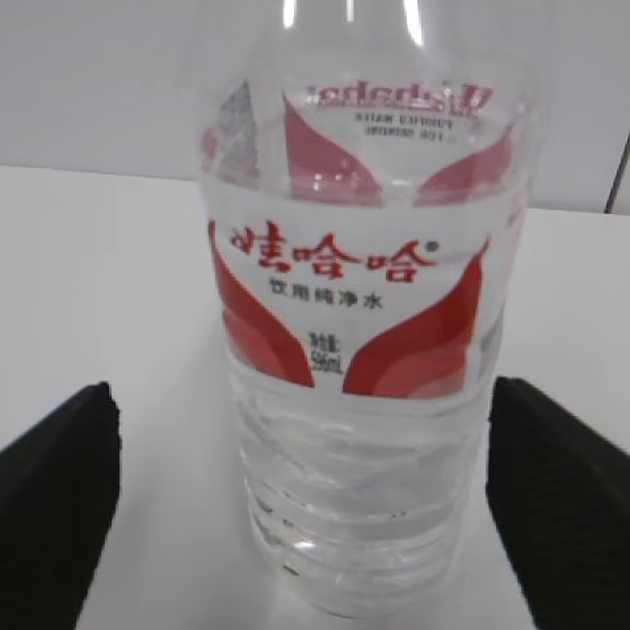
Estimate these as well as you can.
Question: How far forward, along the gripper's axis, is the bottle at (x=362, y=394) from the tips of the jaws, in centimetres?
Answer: 0.9

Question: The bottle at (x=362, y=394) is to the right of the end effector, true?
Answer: Yes.

